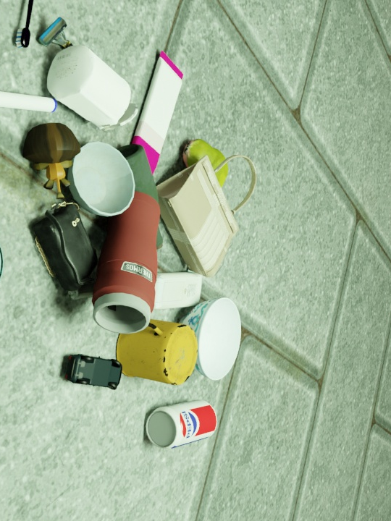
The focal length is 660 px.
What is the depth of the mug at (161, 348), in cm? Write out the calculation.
Endpoints: (115, 352), (197, 352)
Real size: about 12.9 cm
Size in the image = 197 - 115 = 82 px
Depth = focal length * real size / size in the image = 660 * 12.9 / 82 = 103.8 cm
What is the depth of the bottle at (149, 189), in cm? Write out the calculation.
Endpoints: (123, 145), (162, 245)
Real size: about 16.5 cm
Size in the image = sqrt((162 - 123)^2 + (245 - 145)^2) = 107 px
Depth = focal length * real size / size in the image = 660 * 16.5 / 107 = 101.8 cm
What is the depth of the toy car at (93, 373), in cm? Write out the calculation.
Endpoints: (66, 366), (121, 374)
Real size: about 8.3 cm
Size in the image = sqrt((121 - 66)^2 + (374 - 366)^2) = 56 px
Depth = focal length * real size / size in the image = 660 * 8.3 / 56 = 97.8 cm
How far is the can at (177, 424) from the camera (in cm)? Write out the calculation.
Endpoints: (145, 431), (216, 417)
Real size: about 12.7 cm
Size in the image = sqrt((216 - 145)^2 + (431 - 417)^2) = 72 px
Depth = focal length * real size / size in the image = 660 * 12.7 / 72 = 116.4 cm
